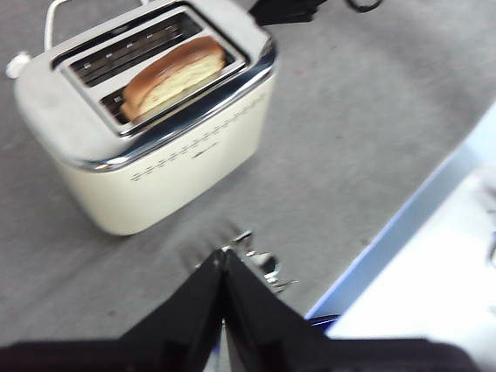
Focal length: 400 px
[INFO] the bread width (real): 4 cm
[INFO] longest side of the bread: 10 cm
